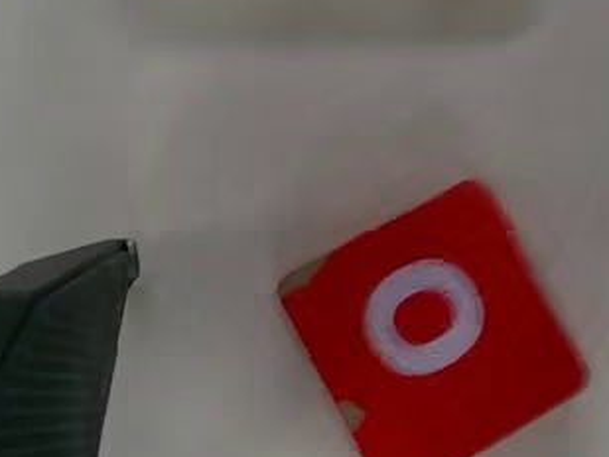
distance pixel [148, 247] and pixel [424, 223]
(A) 13.0 cm (B) 4.0 cm (C) 7.2 cm (D) 23.4 cm

B

what is distance of pixel [148, 247] to the camera
(A) 46.5 cm (B) 11.5 cm (C) 5.7 cm (D) 23.2 cm

B

Find the depth of pixel [562, 174].
(A) 24.7 cm (B) 11.4 cm

B

Pixel [487, 199] — depth?
(A) 10.6 cm (B) 18.2 cm

A

Is pixel [79, 347] nearer than 4 cm to the camera or not?
(A) No (B) Yes

A

how far away is pixel [172, 298] from pixel [562, 174]
(A) 6.0 cm (B) 13.1 cm

A

how far away is pixel [487, 199] from pixel [79, 347]
(A) 3.3 cm (B) 5.6 cm

B

what depth is pixel [237, 310] at
(A) 6.5 cm (B) 11.4 cm (C) 3.7 cm

B

